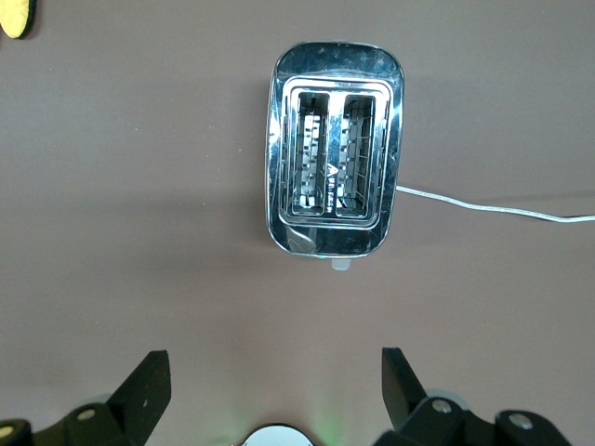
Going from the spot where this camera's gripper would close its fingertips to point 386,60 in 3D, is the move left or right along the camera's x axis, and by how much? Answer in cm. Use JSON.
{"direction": "right", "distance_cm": 10.5}

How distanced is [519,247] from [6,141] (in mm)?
883

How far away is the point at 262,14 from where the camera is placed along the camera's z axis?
1.799ft

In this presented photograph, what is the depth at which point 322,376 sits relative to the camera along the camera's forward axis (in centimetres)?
67.9

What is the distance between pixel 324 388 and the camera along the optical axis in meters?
0.685

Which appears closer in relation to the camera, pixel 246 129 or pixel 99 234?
pixel 246 129

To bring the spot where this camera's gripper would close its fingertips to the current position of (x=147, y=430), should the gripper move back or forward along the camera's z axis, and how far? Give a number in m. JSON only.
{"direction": "back", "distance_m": 0.037}

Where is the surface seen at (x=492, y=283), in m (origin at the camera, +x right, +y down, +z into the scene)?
(0.341, 0.105, 0.633)

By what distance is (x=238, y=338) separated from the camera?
66.5cm

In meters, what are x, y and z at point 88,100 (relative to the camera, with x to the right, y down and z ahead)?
(-0.341, -0.200, 0.577)

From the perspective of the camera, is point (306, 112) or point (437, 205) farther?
point (437, 205)

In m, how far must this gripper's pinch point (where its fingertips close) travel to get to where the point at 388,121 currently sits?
0.320

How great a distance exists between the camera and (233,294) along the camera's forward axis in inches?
25.46

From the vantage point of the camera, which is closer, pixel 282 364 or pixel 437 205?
pixel 437 205

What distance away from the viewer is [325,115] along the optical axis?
451mm

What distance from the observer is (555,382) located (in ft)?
2.205

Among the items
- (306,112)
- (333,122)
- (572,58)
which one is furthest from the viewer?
(572,58)

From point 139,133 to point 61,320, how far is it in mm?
382

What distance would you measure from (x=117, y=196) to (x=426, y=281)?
554mm

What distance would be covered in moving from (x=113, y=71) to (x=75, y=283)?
14.85 inches

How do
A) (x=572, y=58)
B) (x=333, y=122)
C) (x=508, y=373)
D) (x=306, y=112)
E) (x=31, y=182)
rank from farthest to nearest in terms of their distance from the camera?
(x=508, y=373) → (x=31, y=182) → (x=572, y=58) → (x=306, y=112) → (x=333, y=122)

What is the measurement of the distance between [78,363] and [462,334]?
0.726 metres

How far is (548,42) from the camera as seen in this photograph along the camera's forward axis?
1.799 ft

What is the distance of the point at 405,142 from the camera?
0.584 m

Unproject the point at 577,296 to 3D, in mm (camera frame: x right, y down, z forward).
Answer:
(496, 129, 635)

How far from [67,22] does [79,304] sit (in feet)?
1.555

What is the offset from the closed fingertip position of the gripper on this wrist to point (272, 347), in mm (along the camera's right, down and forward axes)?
(-39, 168, 504)
